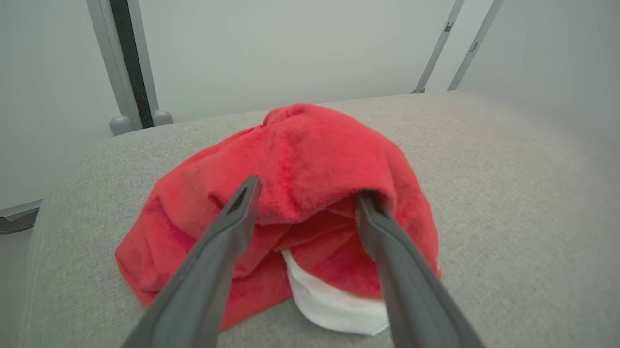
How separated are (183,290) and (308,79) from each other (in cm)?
67.2

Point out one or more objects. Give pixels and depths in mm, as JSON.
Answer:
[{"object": "seat", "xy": [484, 169], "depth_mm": 310}, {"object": "red garment", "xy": [310, 144], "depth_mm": 113}]

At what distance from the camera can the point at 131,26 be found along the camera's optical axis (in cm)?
39.6

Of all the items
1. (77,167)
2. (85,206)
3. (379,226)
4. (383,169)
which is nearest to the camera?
(379,226)

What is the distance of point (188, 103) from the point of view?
0.530 m

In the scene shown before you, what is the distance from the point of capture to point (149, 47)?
0.425 meters

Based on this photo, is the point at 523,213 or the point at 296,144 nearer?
the point at 296,144

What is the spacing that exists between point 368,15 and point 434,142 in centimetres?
47.6

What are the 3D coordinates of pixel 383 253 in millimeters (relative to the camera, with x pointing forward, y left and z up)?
(72, -23, -25)

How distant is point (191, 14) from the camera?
0.428 m

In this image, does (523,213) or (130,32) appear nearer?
(523,213)

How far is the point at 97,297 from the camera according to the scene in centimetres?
14.9

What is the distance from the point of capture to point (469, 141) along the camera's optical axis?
1.216 feet

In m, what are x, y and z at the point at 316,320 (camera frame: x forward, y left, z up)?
(0.138, -0.004, -0.088)

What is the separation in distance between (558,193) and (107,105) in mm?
751

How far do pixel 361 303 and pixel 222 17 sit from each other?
537mm

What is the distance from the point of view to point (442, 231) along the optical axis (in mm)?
214

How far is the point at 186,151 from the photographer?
0.879 ft
